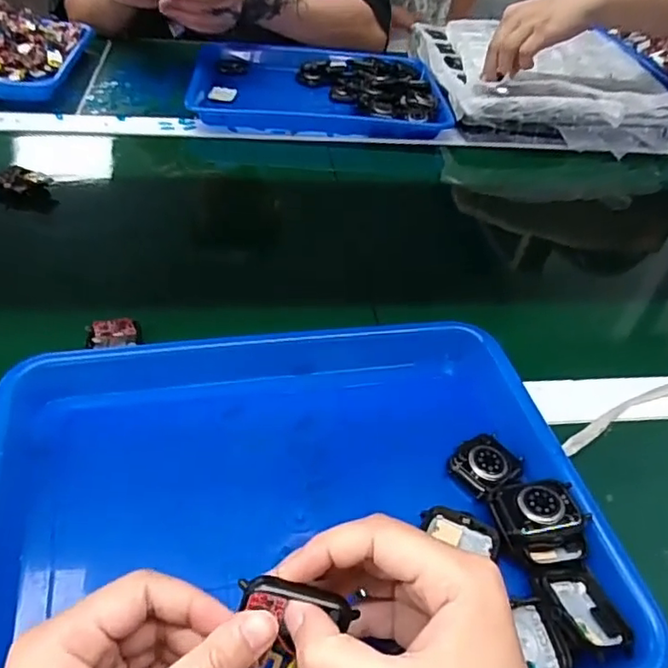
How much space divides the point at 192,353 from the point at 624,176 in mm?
674

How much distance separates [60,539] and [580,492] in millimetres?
289

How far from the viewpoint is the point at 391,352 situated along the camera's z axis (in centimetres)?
41.2

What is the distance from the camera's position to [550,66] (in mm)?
838

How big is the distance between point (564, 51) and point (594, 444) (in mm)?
732

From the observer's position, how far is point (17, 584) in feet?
0.915

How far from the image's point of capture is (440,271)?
2156 millimetres

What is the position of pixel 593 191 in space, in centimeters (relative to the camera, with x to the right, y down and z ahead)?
(36.2, -19.9, 80.1)

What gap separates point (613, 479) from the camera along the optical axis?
1.279ft

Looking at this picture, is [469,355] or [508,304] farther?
[508,304]

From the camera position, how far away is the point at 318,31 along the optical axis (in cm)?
84.2

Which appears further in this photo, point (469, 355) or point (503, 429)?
point (469, 355)

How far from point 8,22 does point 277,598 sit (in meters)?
0.883

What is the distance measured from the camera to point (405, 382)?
1.326ft

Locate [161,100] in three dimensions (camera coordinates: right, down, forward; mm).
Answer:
(-233, -316, 776)

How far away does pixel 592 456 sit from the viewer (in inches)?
15.67

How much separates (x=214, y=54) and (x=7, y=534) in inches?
29.76

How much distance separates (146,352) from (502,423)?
0.780ft

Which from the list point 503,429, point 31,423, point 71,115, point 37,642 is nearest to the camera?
point 37,642

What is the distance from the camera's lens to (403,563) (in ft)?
0.706

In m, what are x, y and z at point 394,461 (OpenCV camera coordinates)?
(0.038, 0.080, 0.362)

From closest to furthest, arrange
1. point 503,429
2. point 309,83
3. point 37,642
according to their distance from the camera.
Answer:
point 37,642, point 503,429, point 309,83

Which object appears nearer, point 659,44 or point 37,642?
point 37,642
